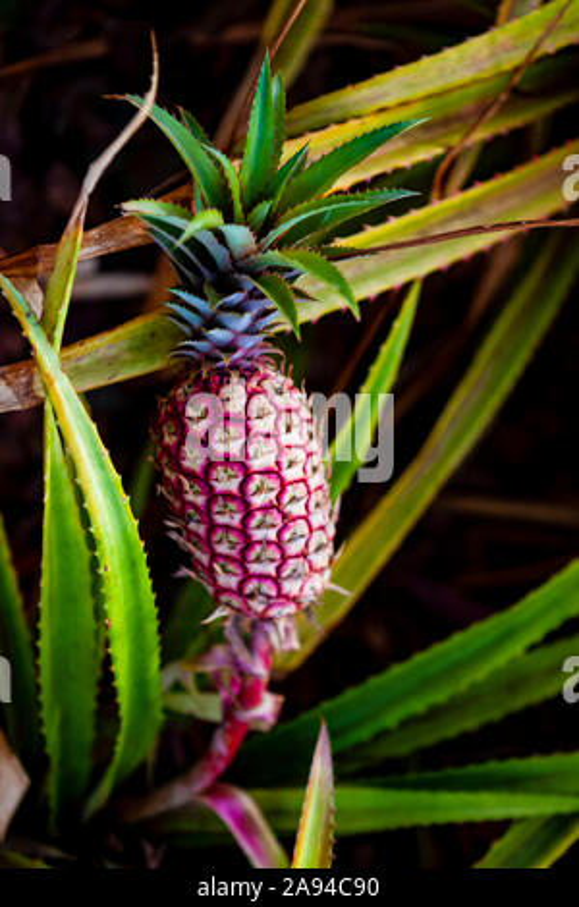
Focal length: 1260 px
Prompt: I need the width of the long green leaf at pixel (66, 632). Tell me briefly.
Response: Close to 2.9 centimetres.

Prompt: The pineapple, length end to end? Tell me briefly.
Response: It's about 26.0 centimetres long.

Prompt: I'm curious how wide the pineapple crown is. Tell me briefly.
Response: 13.7 centimetres

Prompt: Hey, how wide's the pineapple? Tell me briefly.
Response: The pineapple: about 8.6 centimetres.

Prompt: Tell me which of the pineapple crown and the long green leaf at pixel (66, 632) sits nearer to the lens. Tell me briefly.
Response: It's the pineapple crown.

